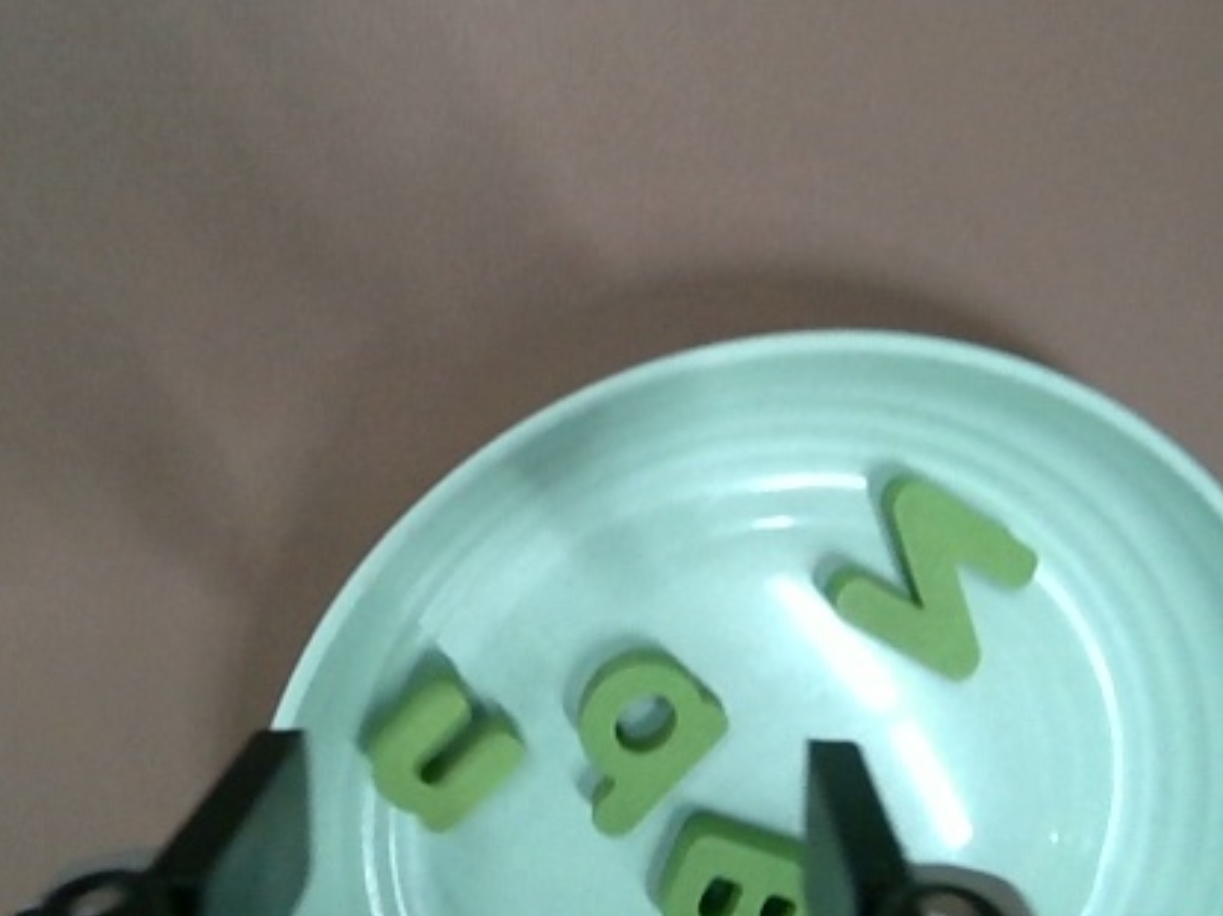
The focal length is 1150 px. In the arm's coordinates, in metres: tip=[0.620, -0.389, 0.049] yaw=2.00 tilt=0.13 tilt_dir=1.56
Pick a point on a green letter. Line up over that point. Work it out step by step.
Green letter: pixel (732, 876)
Where the gripper would land: (543, 690)
Offset right in the image ≈ 0.034 m
Offset up in the image ≈ -0.038 m
Image right, in the arm's axes = (cos(yaw), sin(yaw)) = (cos(2.00), sin(2.00)) = (-0.416, 0.909)
Image up, in the arm's axes = (-sin(yaw), cos(yaw)) = (-0.909, -0.416)
Move = offset right · image right + offset up · image up = 0.034 · (-0.416, 0.909) + (-0.038) · (-0.909, -0.416) = (0.020, 0.047) m
Target = tip + move = (0.620, -0.389) + (0.020, 0.047) = (0.640, -0.342) m
Length of the move = √(0.020² + 0.047²) = 0.051 m
Lined up to begin with (within 0.02 m)? 0.051 ≥ 0.02, so no
